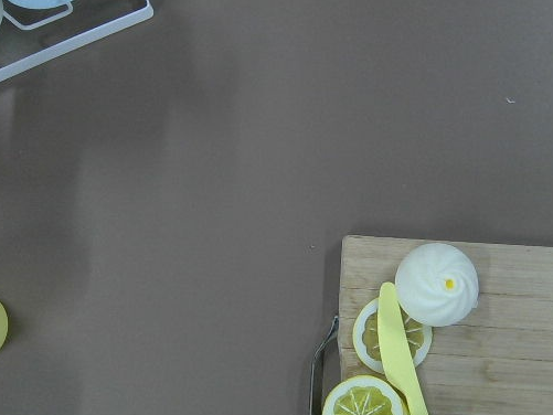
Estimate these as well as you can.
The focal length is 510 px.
<question>Could you tell me how far apart the yellow knife at (414, 382) and the spot at (236, 64) really are? No need to be exact.</question>
<answer>28 centimetres</answer>
<question>Distance of the yellow knife at (414, 382) from the lens? No need to be exact.</question>
<answer>36 centimetres</answer>
<question>Let me know whether the spot at (394, 159) is farther from the camera than 20 centimetres. Answer yes or no.</question>
<answer>Yes</answer>
